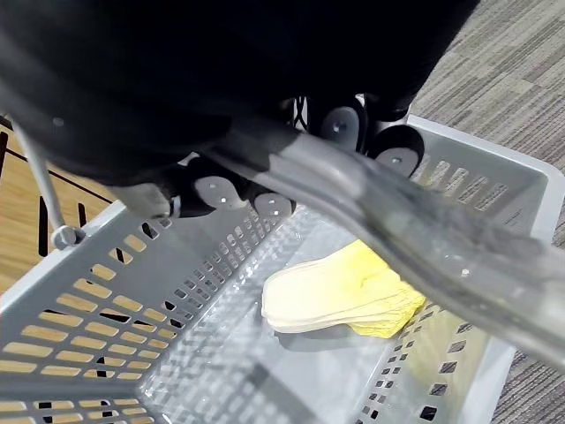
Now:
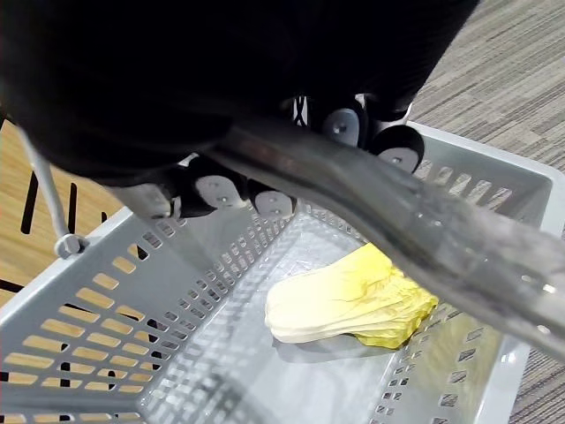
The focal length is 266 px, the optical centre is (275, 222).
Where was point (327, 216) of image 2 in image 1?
hidden
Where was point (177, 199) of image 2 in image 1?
on the gripper
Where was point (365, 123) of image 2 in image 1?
on the gripper
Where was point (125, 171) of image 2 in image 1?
on the gripper
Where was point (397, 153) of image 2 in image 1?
on the gripper
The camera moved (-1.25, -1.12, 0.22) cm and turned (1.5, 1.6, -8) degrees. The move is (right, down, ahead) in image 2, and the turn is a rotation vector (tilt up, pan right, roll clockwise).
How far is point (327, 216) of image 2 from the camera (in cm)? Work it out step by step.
In image 1: hidden, so can't triangulate
Depth by eye ≈ 35.3 cm
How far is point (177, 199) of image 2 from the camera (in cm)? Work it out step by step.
In image 1: it moves with the camera, so can't triangulate
Depth by eye ≈ 9.6 cm
